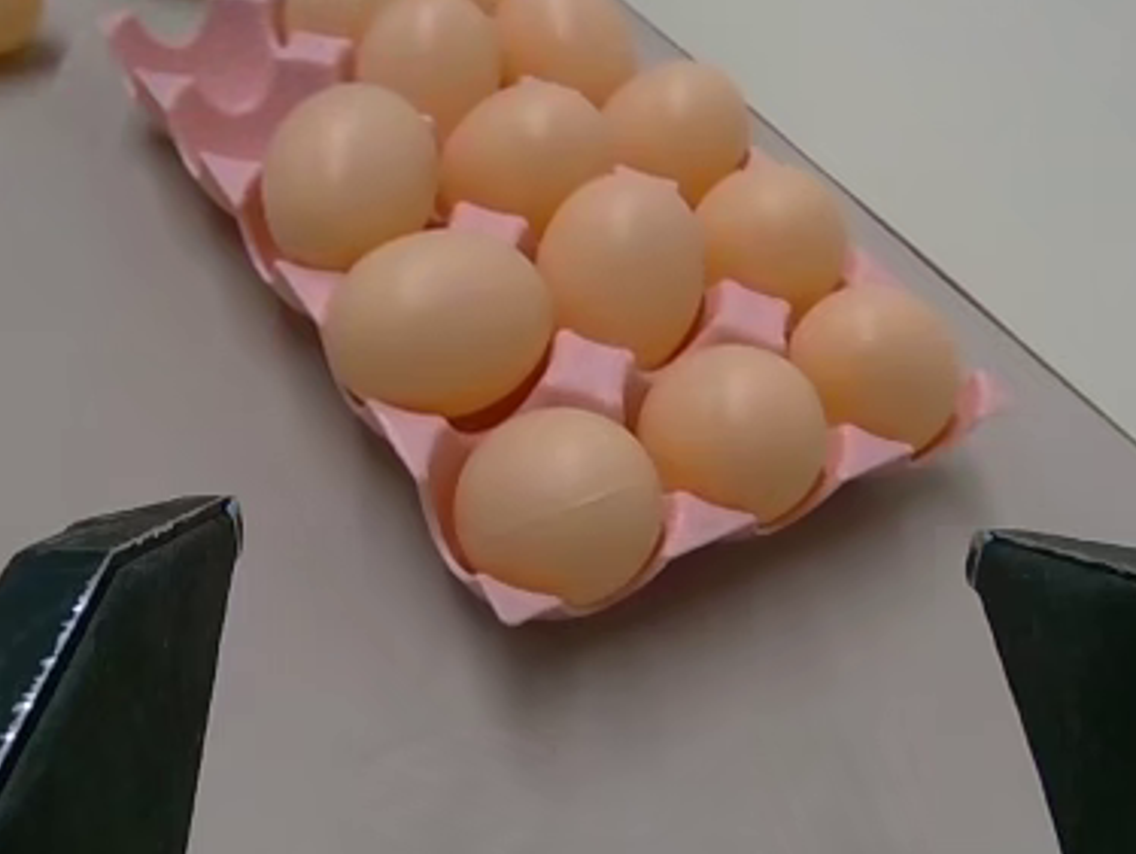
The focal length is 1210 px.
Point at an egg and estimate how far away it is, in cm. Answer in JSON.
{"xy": [557, 499], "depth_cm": 22.0}
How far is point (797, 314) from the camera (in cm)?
28.8
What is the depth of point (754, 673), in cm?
24.6
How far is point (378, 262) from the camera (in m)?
0.25
